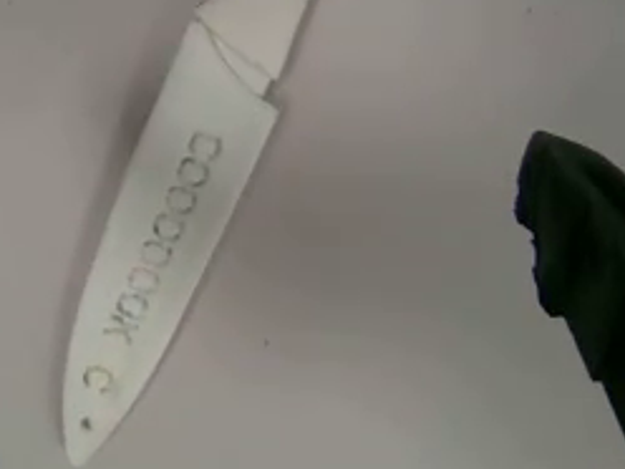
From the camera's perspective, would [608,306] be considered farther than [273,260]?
No

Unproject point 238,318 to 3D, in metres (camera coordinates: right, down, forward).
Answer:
(-0.019, 0.020, 0.200)

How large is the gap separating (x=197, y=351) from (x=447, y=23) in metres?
0.095

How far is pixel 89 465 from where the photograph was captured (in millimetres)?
203

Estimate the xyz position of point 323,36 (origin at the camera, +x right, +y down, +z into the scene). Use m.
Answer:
(0.002, -0.044, 0.186)

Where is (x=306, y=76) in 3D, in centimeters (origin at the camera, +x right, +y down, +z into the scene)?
(-0.2, -3.6, 18.8)

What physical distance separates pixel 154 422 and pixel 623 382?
125 mm

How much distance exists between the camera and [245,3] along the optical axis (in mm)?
176

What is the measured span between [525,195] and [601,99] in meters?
0.078

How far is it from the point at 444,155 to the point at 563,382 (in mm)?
63

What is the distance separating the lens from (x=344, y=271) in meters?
0.200

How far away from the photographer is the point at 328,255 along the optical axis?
19.9cm

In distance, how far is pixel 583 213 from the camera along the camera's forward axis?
0.369ft

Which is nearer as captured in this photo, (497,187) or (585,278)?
(585,278)

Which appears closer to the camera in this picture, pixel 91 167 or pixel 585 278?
pixel 585 278

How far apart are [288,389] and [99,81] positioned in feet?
0.285

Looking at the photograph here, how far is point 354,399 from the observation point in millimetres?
208

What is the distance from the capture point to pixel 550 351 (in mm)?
211

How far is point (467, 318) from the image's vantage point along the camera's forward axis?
207 millimetres

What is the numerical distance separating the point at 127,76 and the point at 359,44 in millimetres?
53

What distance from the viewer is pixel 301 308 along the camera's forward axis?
0.661 ft
